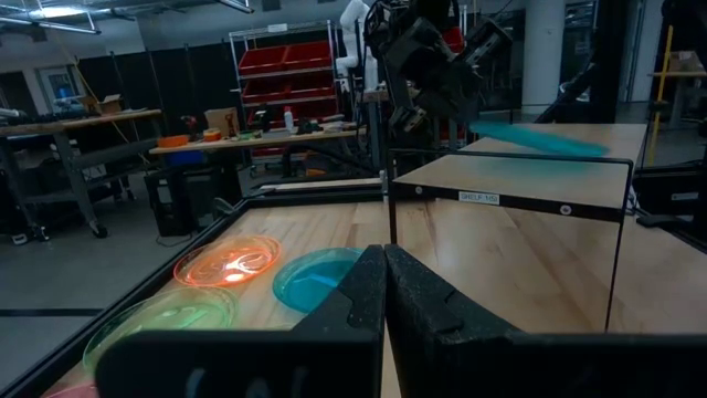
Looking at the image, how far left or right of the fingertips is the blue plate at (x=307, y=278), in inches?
About 3.0 inches left, I think.
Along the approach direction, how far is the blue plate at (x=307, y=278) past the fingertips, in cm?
About 32.4 centimetres along the axis.
